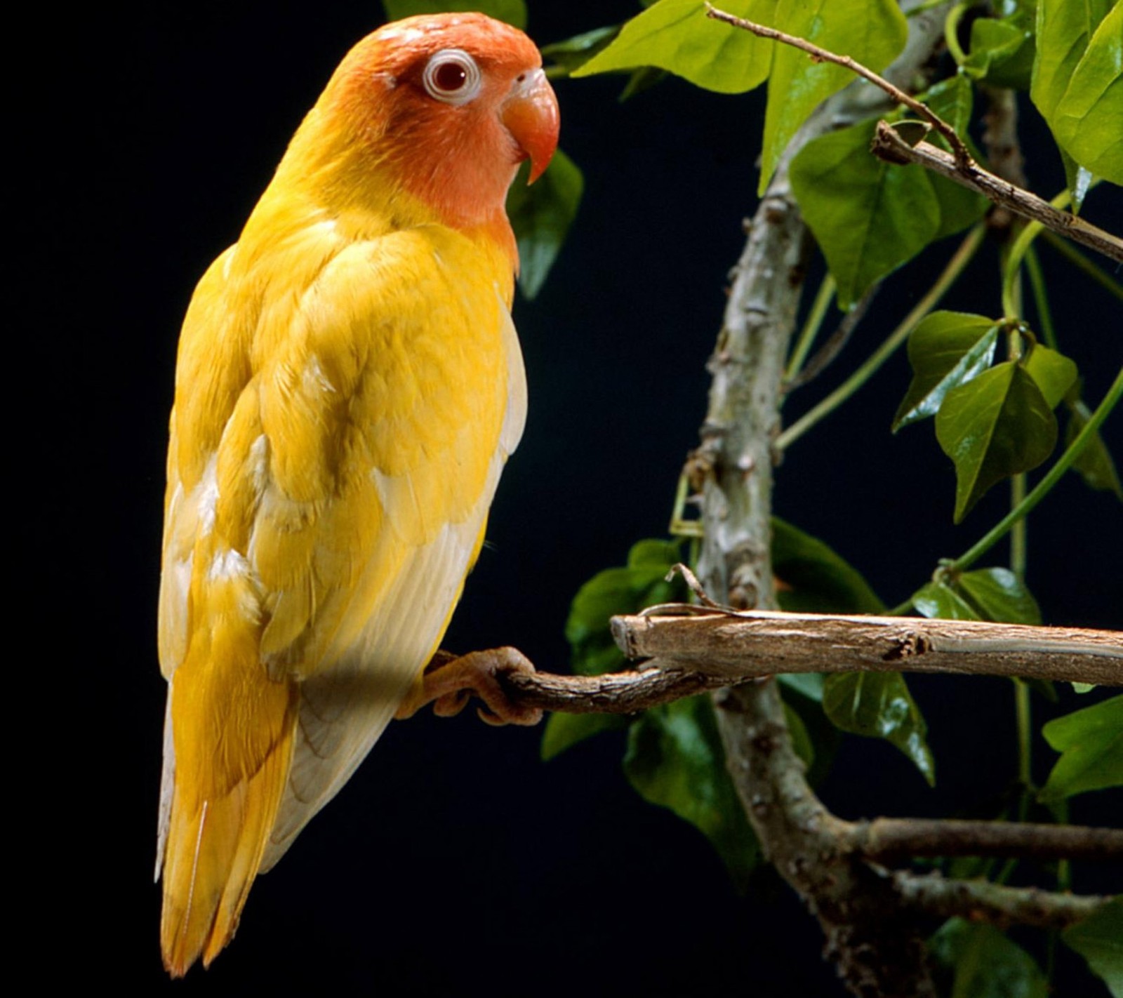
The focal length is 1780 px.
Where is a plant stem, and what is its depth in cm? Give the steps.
Pixel: (888, 344)
Opposite edges: (783, 449), (982, 227)
Apparent size = √((982 - 783)² + (449 - 227)²) = 298 px
Physical size ≈ 5.3 cm
Distance from the camera = focal length · physical size / apparent size = 1780 · 5.3 / 298 = 31.7 cm
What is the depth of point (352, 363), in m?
0.215
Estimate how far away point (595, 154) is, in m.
0.336
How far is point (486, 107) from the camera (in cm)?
22.5
